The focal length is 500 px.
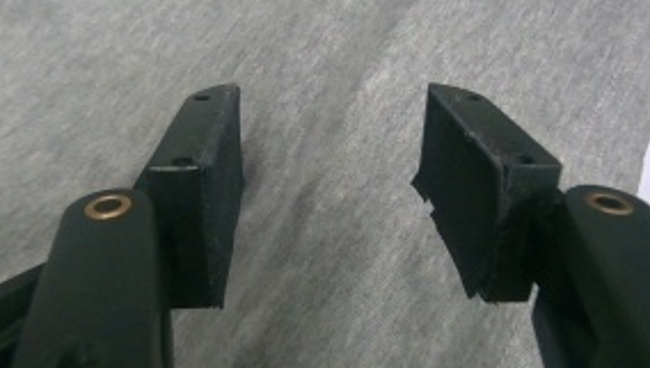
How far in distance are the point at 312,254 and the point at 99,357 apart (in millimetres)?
71

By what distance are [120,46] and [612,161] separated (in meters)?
0.142

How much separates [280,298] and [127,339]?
0.063m

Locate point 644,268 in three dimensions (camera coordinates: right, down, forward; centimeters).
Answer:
(4.1, 1.1, 6.5)

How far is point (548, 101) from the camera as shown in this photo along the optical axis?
0.150 meters

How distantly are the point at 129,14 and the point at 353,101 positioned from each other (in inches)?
2.59

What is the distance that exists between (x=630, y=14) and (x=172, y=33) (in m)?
0.152

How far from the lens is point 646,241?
0.229ft

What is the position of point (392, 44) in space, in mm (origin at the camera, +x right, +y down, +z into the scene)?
(20, -41, 145)

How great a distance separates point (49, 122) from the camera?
117mm

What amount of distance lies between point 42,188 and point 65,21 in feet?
0.153

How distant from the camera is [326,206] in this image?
0.125 metres

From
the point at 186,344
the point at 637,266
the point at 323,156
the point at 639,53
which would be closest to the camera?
the point at 637,266

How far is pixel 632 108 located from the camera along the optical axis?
0.155m

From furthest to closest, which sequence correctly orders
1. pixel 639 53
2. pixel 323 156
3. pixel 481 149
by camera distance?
pixel 639 53 > pixel 323 156 > pixel 481 149

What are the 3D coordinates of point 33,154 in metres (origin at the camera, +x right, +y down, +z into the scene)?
(-0.069, -0.007, 0.114)

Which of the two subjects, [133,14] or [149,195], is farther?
[133,14]

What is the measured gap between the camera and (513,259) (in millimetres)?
86

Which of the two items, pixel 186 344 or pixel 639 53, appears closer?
pixel 186 344

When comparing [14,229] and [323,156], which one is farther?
[323,156]

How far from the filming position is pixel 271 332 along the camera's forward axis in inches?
4.42

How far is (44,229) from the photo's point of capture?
109 millimetres

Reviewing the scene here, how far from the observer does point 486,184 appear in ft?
0.283
